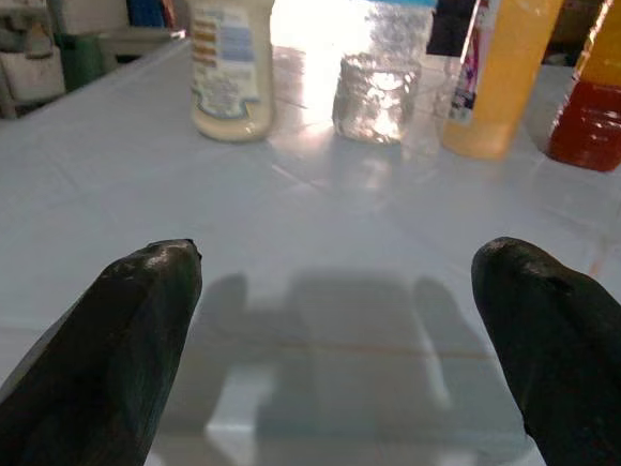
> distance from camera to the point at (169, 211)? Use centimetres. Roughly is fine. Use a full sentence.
The point at (169, 211) is at a depth of 21 cm.
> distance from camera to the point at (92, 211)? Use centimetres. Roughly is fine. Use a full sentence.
The point at (92, 211) is at a depth of 21 cm.
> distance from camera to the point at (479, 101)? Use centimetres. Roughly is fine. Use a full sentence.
The point at (479, 101) is at a depth of 30 cm.
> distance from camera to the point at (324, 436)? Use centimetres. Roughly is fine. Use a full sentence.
The point at (324, 436) is at a depth of 12 cm.
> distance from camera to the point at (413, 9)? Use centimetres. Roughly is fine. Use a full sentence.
The point at (413, 9) is at a depth of 26 cm.
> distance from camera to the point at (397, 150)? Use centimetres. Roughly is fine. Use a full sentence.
The point at (397, 150) is at a depth of 31 cm.
